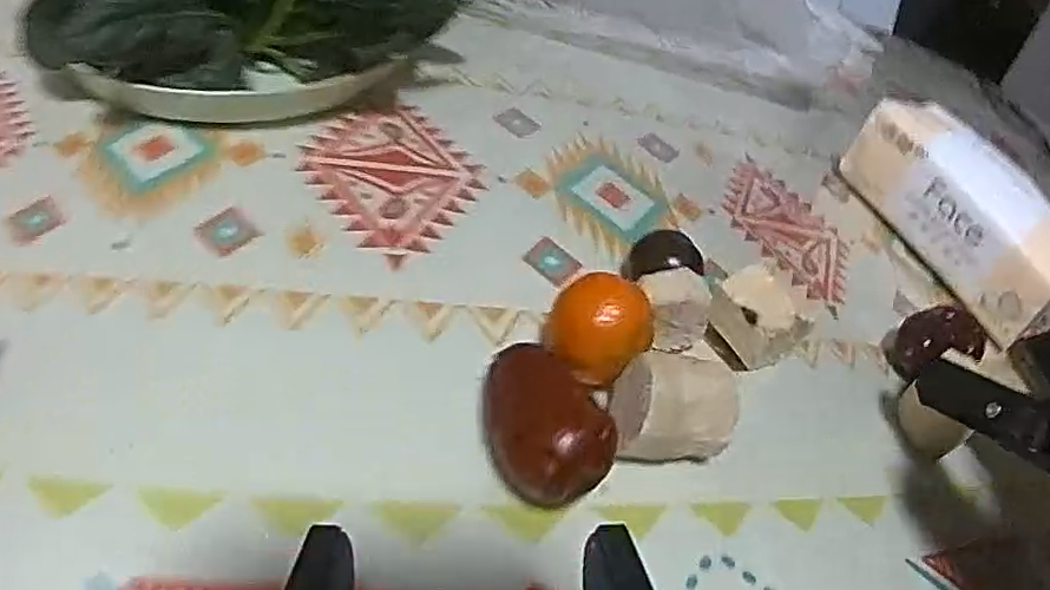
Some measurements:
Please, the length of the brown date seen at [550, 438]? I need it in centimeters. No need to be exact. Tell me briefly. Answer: Estimated 4 cm.
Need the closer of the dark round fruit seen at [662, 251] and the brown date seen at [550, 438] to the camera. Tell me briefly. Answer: the brown date
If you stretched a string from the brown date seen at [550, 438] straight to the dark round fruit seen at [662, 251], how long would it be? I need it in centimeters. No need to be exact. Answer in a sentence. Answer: That's roughly 10 cm.
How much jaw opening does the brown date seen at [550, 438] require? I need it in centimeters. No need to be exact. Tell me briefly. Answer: Approximately 3 cm.
